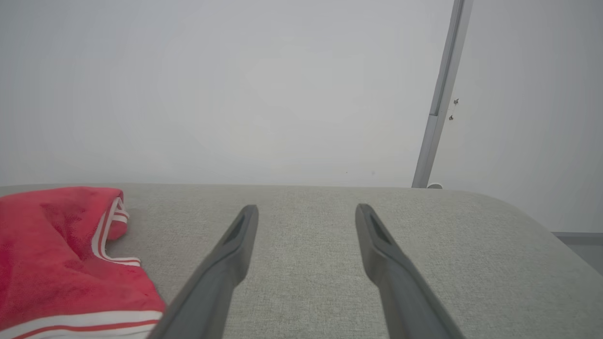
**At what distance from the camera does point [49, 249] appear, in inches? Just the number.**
6.9

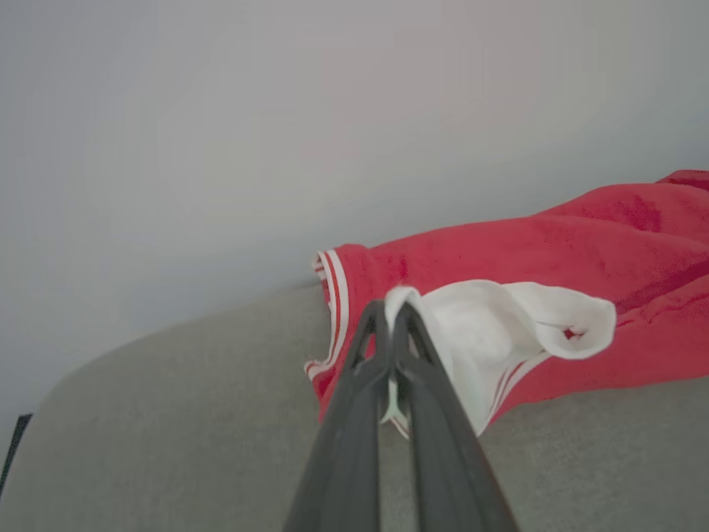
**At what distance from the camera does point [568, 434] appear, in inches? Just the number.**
8.9

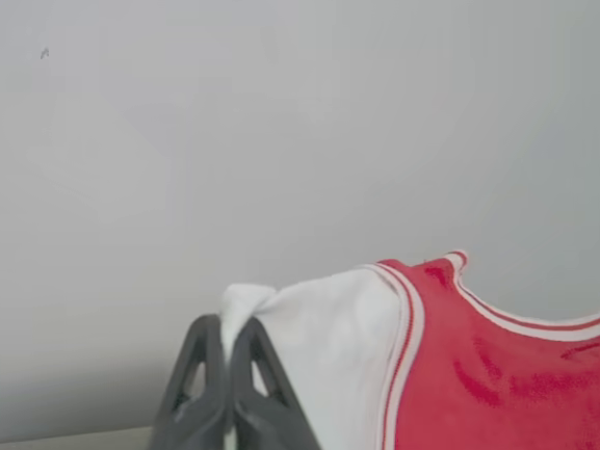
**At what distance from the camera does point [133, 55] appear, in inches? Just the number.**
14.4

